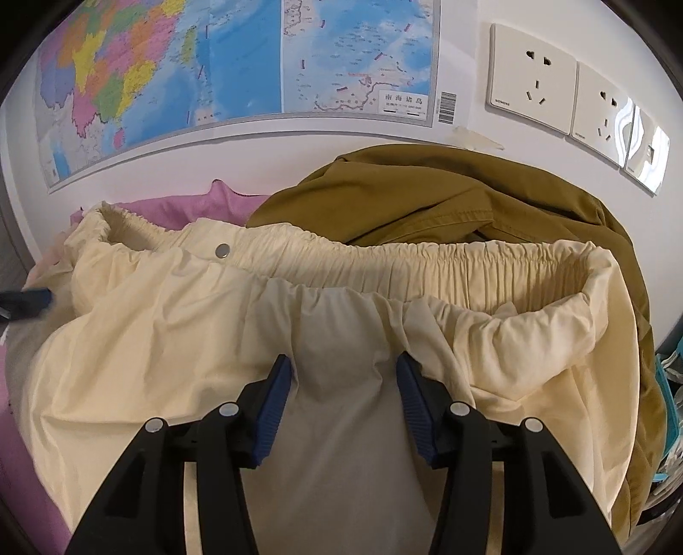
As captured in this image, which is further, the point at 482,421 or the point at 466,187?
the point at 466,187

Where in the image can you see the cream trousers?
(150, 342)

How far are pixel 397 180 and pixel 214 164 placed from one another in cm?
19.5

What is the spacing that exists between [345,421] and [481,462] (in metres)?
0.063

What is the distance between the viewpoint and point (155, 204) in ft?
0.836

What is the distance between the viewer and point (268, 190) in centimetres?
23.7

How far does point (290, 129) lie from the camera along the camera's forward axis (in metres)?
0.200

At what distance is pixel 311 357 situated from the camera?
0.382ft

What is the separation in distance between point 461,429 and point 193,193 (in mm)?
317

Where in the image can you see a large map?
(171, 64)

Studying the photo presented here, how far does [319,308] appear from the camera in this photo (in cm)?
12.6

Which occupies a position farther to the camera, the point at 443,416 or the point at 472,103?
the point at 472,103

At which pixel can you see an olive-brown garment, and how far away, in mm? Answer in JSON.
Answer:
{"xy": [427, 192], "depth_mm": 154}

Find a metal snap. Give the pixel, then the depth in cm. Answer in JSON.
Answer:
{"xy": [222, 250], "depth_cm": 15.3}

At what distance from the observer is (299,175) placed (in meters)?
0.225

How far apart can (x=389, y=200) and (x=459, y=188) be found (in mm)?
51

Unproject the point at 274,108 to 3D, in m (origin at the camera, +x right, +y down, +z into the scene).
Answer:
(-0.060, -0.167, 0.188)

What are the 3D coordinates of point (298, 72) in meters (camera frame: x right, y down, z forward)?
(-0.037, -0.191, 0.165)

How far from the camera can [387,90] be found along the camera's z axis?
0.166 m

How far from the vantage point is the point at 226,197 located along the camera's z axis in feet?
0.739
